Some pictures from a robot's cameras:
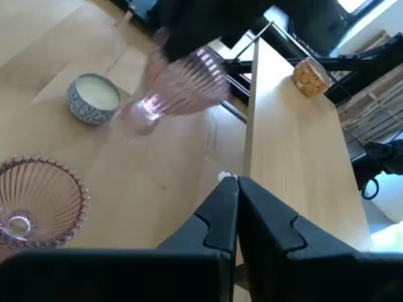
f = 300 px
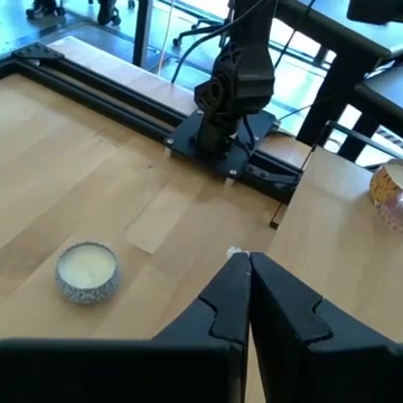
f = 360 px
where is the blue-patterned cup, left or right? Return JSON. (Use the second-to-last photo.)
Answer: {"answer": "left"}
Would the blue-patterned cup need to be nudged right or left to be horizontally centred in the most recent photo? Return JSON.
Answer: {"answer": "right"}
